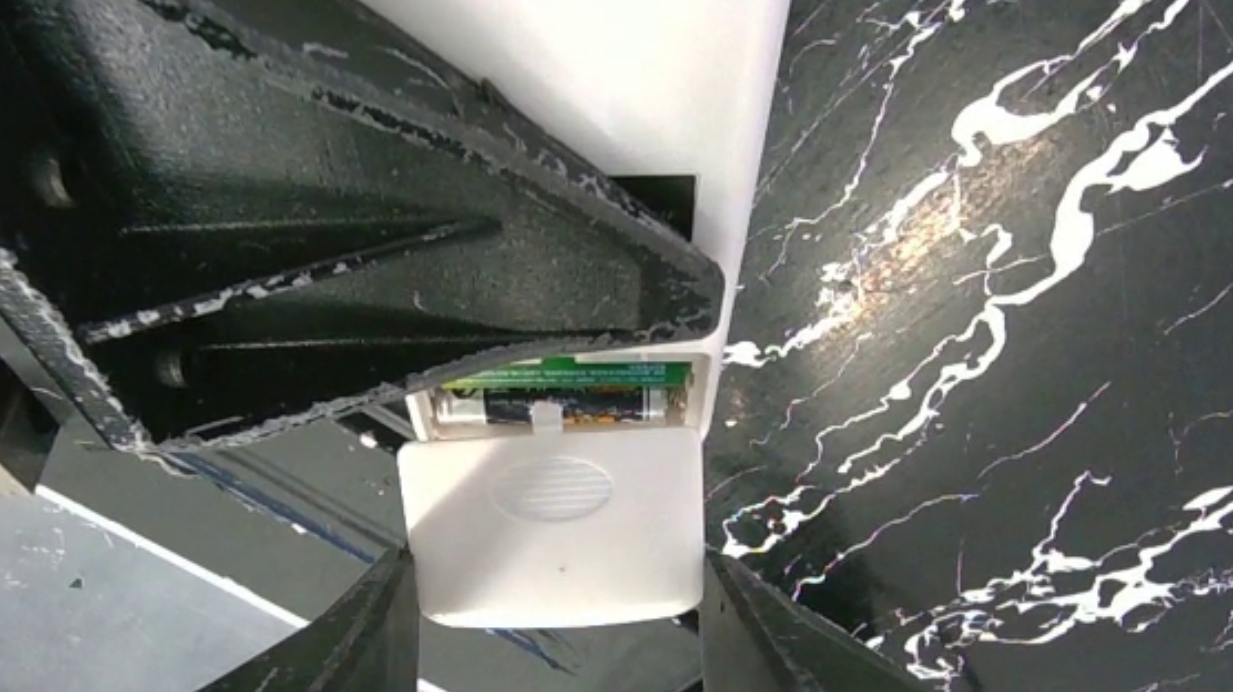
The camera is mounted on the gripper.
the white battery cover long side = 1.9 inches
required jaw opening for the white battery cover = 1.3 inches
the green-labelled battery depth = 5.6 inches
the white battery cover depth from viewpoint = 5.7 inches
